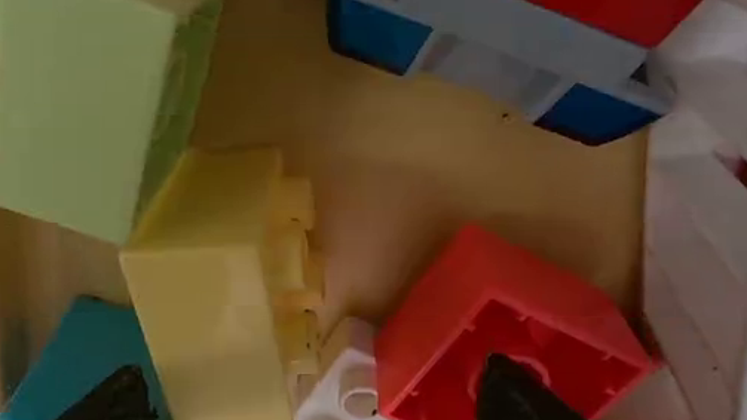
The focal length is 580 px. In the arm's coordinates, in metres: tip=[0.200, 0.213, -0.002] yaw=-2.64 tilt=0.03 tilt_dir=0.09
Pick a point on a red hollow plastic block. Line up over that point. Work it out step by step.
Red hollow plastic block: at (496, 339)
Where the gripper would land: (311, 391)
Offset right in the picture ~ 0.029 m
Offset up in the picture ~ 0.008 m
Picture right, in the arm's axes = (cos(yaw), sin(yaw)) = (cos(-2.64), sin(-2.64)) = (-0.877, -0.481)
Picture up, in the arm's axes = (-sin(yaw), cos(yaw)) = (0.481, -0.877)
Move = offset right * picture right + offset up * picture up = 0.029 * (-0.877, -0.481) + 0.008 * (0.481, -0.877) = (-0.022, -0.021) m
New position = tip + move = (0.200, 0.213) + (-0.022, -0.021) = (0.178, 0.192) m
Length of the move = sqrt((-0.022)**2 + (-0.021)**2) = 0.030 m
Lined up before the move (within 0.02 m)? 0.030 >= 0.02, so no
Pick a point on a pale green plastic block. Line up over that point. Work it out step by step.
Pale green plastic block: at (74, 116)
Where the gripper would land: (311, 391)
Offset right in the picture ~ -0.029 m
Offset up in the picture ~ 0.049 m
Picture right, in the arm's axes = (cos(yaw), sin(yaw)) = (cos(-2.64), sin(-2.64)) = (-0.877, -0.481)
Picture up, in the arm's axes = (-sin(yaw), cos(yaw)) = (0.481, -0.877)
Move = offset right * picture right + offset up * picture up = -0.029 * (-0.877, -0.481) + 0.049 * (0.481, -0.877) = (0.049, -0.029) m
New position = tip + move = (0.200, 0.213) + (0.049, -0.029) = (0.249, 0.184) m
Length of the move = sqrt(0.049**2 + (-0.029)**2) = 0.057 m
Lined up before the move (within 0.02 m)? 0.057 >= 0.02, so no
